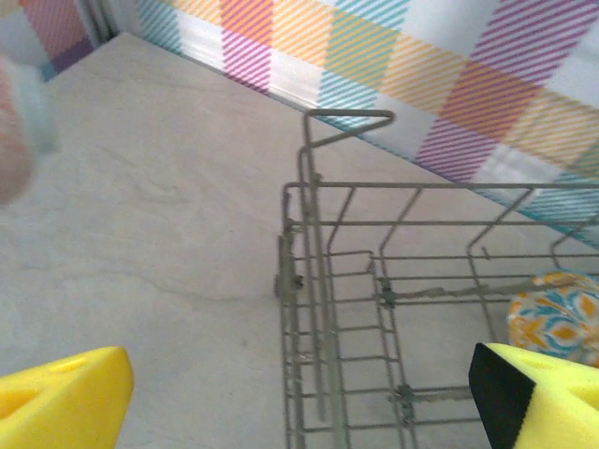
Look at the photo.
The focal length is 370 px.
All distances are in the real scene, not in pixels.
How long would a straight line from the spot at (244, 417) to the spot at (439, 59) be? 45.9 cm.
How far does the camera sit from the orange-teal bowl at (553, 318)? 38.9 cm.
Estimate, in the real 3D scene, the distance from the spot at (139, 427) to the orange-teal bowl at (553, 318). 43.7 cm.
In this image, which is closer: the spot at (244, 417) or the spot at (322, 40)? The spot at (244, 417).
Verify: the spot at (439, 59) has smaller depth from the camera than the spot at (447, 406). No.
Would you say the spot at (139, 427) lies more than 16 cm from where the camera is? Yes.
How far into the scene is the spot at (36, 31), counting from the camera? 57.9 cm.
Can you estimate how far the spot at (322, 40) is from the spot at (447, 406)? 47.3 cm.
